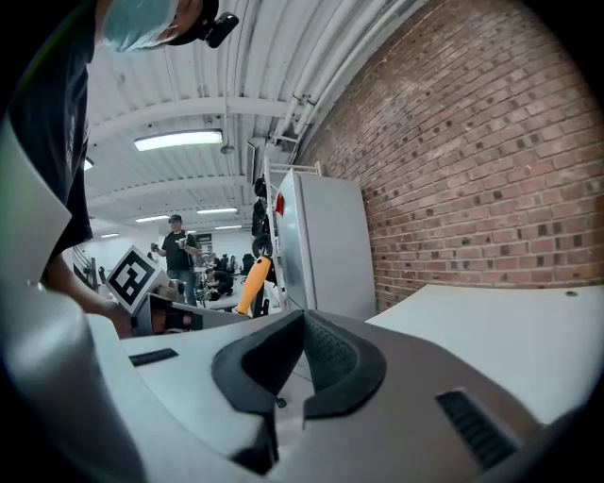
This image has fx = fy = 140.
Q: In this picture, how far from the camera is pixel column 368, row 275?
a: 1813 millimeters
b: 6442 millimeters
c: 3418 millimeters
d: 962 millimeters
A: d
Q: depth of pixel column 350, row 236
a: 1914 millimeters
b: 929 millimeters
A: b
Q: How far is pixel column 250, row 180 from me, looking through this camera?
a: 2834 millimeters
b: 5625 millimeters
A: a
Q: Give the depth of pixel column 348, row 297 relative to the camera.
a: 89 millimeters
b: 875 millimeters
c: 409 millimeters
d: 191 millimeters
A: b
